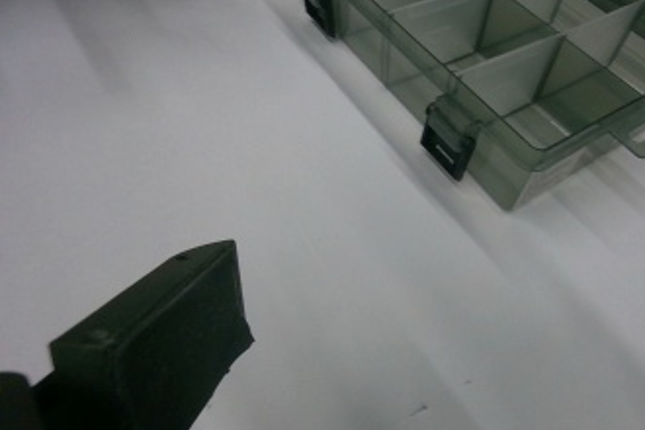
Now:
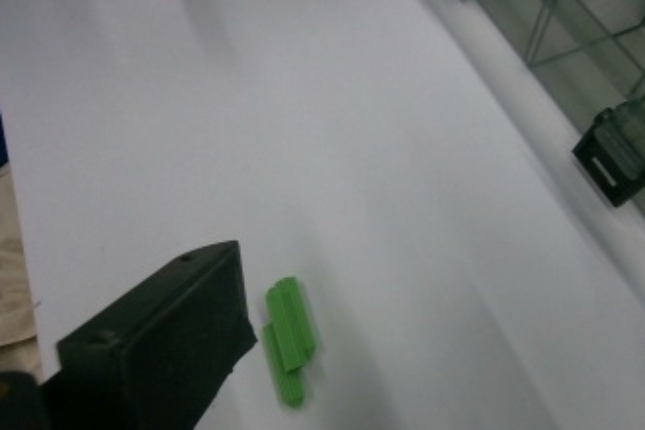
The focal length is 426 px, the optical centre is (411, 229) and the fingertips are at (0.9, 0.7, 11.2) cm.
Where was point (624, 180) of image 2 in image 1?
[456, 156]
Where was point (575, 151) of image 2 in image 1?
[422, 142]
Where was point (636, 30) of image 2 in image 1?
[471, 56]
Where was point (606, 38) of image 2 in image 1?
[425, 53]
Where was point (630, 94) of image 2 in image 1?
[446, 89]
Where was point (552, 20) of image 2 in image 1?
[391, 46]
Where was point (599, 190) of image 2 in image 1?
[443, 169]
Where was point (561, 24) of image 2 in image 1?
[397, 48]
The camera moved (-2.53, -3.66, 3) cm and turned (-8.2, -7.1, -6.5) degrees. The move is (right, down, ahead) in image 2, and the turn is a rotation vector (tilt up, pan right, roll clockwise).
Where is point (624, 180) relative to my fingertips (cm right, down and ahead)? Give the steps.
Match in image 1: (456, 156)
Lens distortion: small
Without the rotation = (456, 156) rotated by (8.2, 7.1, 6.5) degrees = (525, 98)
Shift in x = 525 − 624 = -99 px
Pixels from centre = 525 − 411 = 114 px
Depth = (focal length × move right − pixels from centre × move ahead) / shift = (426 × (-2.53) − 114 × 3) / (-99) = (-1077.78 − 342) / (-99) = -1419.78 / (-99) = 14.3 cm
Right of the camera = (x − centre x) × depth / focal length = (624 − 411) × 14.3 / 426 = 7.2 cm
Down from the camera = (y − centre y) × depth / focal length = (180 − 229) × 14.3 / 426 = -1.6 cm
From the fingertips = (right, down, depth) − fingertips = (7.2, -1.6, 14.3) − (0.9, 0.7, 11.2) = (6.3, -2.3, 3.1) cm
Is that point where the fingertips would close? no
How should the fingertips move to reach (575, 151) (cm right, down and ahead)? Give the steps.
Match in image 1: (422, 142)
Lens distortion: small
Without the rotation = (422, 142) rotated by (8.2, 7.1, 6.5) degrees = (491, 80)
Shift in x = 491 − 575 = -84 px
Pixels from centre = 491 − 411 = 80 px
Depth = (focal length × move right − pixels from centre × move ahead) / shift = (426 × (-2.53) − 80 × 3) / (-84) = (-1077.78 − 240) / (-84) = -1317.78 / (-84) = 15.7 cm
Right of the camera = (x − centre x) × depth / focal length = (575 − 411) × 15.7 / 426 = 6.0 cm
Down from the camera = (y − centre y) × depth / focal length = (151 − 229) × 15.7 / 426 = -2.9 cm
From the fingertips = (right, down, depth) − fingertips = (6.0, -2.9, 15.7) − (0.9, 0.7, 11.2) = (5.1, -3.6, 4.5) cm
Is that point where the fingertips would close? no
